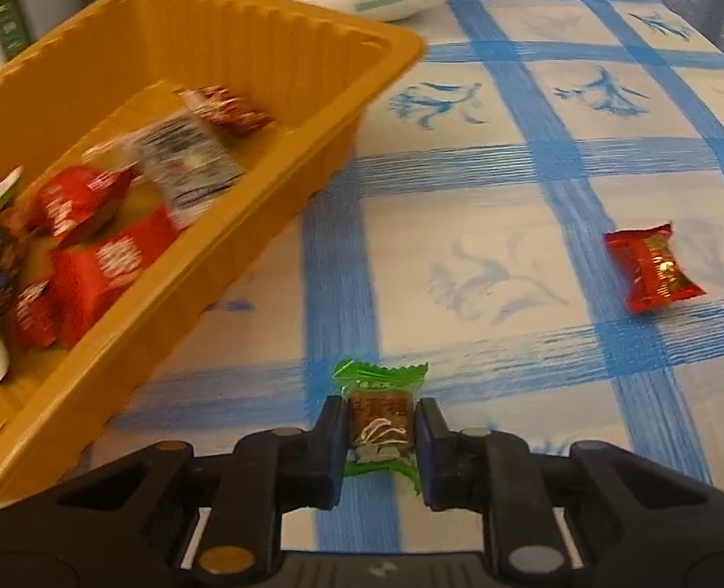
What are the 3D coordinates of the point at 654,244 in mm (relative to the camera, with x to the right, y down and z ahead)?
(126, -21, 202)

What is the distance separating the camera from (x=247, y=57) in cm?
26.2

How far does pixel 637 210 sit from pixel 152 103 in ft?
0.939

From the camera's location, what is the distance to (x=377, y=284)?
220 mm

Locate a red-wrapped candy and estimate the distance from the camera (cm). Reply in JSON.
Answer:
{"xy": [651, 270], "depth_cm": 19.7}

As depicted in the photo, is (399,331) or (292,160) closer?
(292,160)

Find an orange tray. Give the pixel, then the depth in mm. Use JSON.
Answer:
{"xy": [227, 9], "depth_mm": 249}

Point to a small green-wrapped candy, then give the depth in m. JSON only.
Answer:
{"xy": [380, 420], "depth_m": 0.145}

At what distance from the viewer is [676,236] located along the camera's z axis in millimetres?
225

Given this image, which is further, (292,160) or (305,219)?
(305,219)

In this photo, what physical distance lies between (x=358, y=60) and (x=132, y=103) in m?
0.164

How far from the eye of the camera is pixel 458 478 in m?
0.095

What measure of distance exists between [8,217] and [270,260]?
0.144 meters

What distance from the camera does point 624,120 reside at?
0.275m

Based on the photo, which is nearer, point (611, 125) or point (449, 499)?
point (449, 499)

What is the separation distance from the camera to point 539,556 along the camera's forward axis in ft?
0.198

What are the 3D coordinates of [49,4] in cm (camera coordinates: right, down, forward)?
(-27.1, -24.4, 34.4)

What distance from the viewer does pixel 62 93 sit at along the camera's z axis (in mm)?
263

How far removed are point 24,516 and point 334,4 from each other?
0.344m

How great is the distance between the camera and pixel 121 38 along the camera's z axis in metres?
0.279
